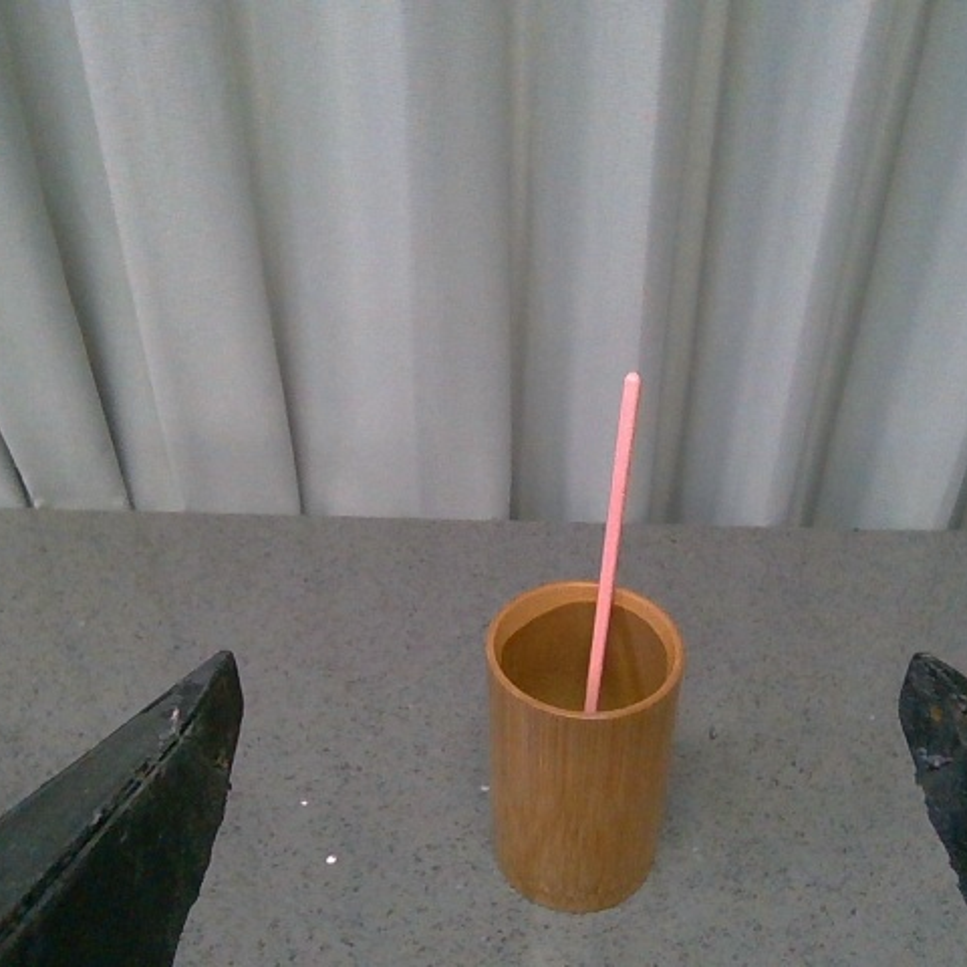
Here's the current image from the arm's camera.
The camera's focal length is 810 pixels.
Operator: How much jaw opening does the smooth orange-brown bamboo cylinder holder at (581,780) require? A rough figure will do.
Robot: 72 millimeters
